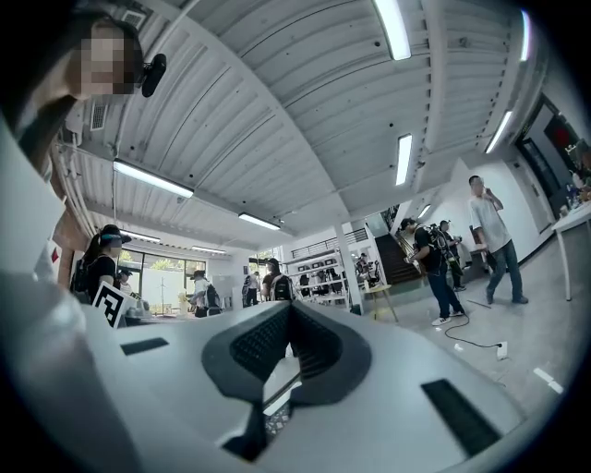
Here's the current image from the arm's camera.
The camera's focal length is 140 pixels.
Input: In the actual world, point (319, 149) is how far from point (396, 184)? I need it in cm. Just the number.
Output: 162.5
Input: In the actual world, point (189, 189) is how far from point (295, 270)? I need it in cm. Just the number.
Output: 344.3
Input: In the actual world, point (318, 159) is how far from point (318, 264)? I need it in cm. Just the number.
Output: 284.2
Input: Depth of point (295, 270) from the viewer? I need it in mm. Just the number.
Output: 4221
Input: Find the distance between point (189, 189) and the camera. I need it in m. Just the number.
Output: 1.695
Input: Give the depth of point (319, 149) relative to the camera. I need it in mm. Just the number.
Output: 1895
